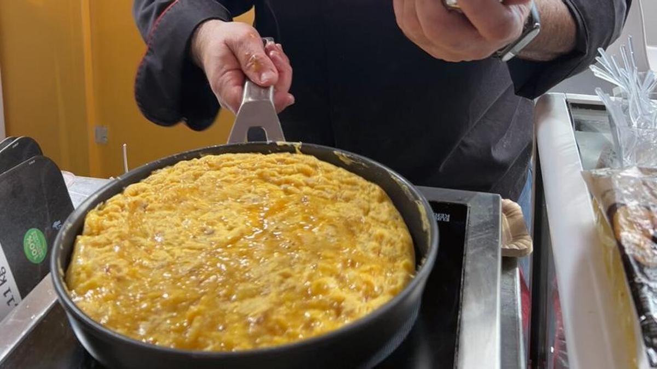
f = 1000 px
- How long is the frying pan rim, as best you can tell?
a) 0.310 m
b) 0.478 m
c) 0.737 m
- a)
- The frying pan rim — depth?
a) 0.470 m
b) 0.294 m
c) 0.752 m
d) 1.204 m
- c)
